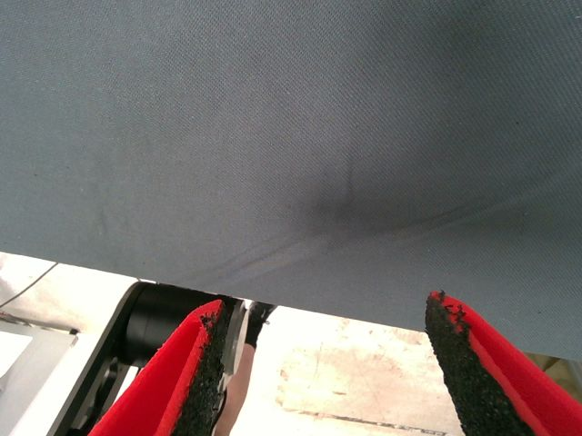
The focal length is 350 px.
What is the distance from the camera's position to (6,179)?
0.580ft

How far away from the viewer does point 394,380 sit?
184.7cm

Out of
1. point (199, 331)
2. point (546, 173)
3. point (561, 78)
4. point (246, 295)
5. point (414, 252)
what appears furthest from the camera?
point (246, 295)

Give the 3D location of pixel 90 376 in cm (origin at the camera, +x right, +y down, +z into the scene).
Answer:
(-25.6, 20.2, 43.0)

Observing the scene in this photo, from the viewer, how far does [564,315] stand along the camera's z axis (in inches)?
7.60

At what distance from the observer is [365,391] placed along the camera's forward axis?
76.28 inches

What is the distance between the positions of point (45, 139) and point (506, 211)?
0.701 ft

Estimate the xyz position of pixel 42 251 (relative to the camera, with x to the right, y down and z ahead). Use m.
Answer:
(-0.152, 0.022, 0.207)

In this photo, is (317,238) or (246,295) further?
(246,295)

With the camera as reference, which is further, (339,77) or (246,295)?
(246,295)

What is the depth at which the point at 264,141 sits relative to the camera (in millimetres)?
149

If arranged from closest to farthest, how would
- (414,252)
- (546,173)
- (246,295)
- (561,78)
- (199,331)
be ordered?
(199,331), (561,78), (546,173), (414,252), (246,295)

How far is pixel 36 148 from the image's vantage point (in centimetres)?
16.3

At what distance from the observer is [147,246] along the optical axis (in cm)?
19.4

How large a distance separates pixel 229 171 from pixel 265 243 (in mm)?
45

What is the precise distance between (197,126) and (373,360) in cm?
184.3

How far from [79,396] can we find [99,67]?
1.404 feet

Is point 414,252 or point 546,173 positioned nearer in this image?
point 546,173

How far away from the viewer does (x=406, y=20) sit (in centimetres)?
11.6

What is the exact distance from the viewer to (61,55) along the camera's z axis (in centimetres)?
13.5

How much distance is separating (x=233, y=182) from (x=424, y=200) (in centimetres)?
8.8

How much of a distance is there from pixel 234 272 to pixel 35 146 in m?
0.115

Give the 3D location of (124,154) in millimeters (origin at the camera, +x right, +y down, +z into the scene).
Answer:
(-79, -27, 160)
